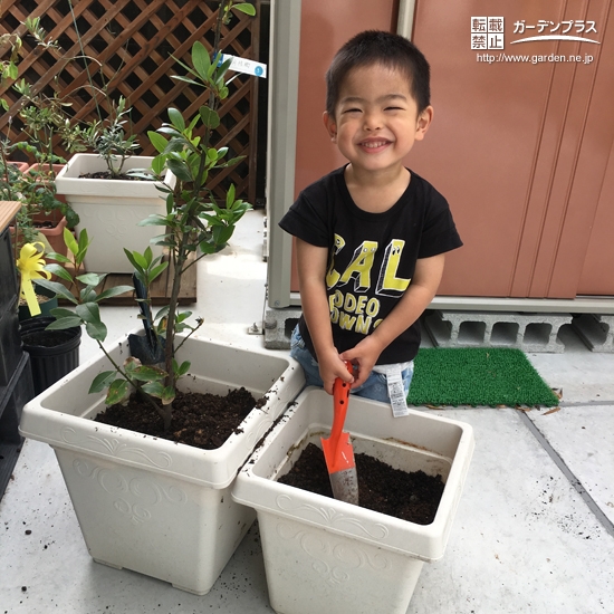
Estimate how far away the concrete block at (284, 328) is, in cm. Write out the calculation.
Endpoints: (282, 308), (282, 349)
True size: about 12.9 cm
Apparent size = 349 - 308 = 41 px
Focal length: about 590 px
Distance from the camera = focal length * true size / apparent size = 590 * 12.9 / 41 = 185.6 cm
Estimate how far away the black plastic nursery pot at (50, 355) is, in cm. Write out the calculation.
Endpoints: (39, 316), (38, 394)
True size: about 20.0 cm
Apparent size = sqrt((39 - 38)^2 + (394 - 316)^2) = 78 px
Distance from the camera = focal length * true size / apparent size = 590 * 20.0 / 78 = 151.3 cm
